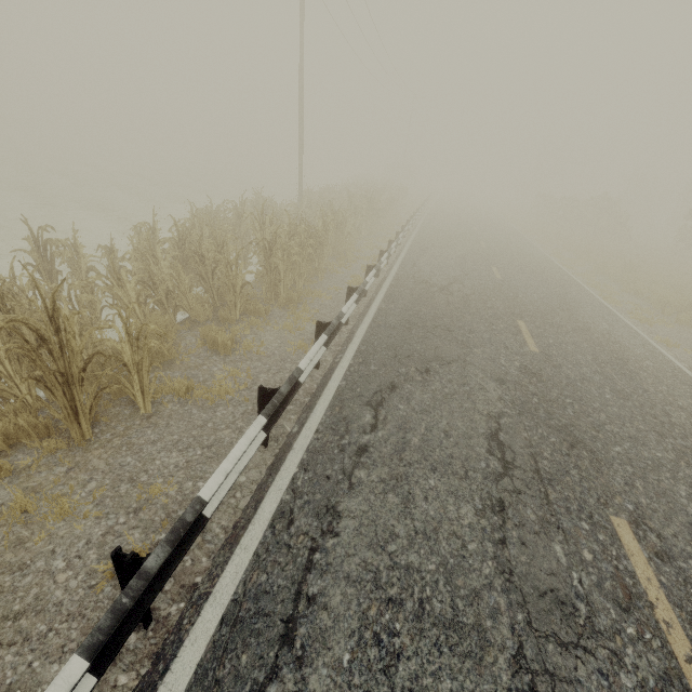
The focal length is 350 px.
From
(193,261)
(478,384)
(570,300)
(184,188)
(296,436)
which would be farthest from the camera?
(184,188)

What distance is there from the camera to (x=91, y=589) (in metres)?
2.81

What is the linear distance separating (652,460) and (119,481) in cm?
674

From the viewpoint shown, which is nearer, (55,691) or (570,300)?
(55,691)

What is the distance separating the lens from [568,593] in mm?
3037

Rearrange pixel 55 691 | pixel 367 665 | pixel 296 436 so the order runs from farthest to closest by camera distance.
pixel 296 436
pixel 367 665
pixel 55 691

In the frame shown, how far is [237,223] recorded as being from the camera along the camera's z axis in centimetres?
1173

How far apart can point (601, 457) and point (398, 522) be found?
3163 millimetres

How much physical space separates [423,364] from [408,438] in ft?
6.70

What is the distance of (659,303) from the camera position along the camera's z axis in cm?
1262

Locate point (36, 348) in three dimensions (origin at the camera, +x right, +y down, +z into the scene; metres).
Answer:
(-3.35, 0.03, 3.74)

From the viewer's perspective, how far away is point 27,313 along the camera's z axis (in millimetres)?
4777

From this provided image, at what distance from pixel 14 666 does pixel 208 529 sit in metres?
1.42

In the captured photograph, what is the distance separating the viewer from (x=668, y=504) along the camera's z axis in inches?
161

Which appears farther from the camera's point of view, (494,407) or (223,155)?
(223,155)

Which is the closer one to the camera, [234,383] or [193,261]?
[234,383]

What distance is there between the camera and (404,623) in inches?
106

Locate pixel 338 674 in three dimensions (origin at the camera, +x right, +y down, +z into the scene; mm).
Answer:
(-49, 2273, 2396)

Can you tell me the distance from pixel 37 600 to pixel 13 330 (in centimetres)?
231

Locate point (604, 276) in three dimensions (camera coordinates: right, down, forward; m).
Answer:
(12.59, -3.39, 16.83)

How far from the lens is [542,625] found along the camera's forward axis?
279 centimetres
